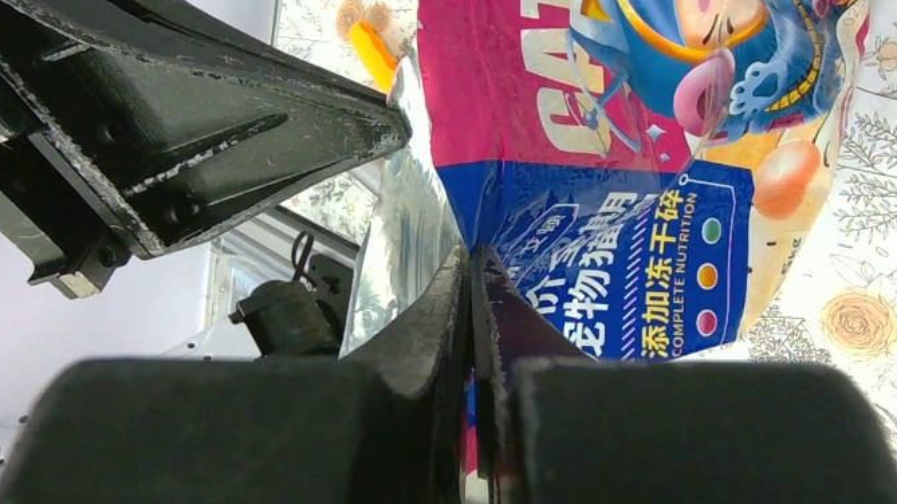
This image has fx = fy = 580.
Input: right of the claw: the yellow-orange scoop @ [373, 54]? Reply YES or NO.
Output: NO
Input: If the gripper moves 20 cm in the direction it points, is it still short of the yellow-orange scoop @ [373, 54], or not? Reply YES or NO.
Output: YES
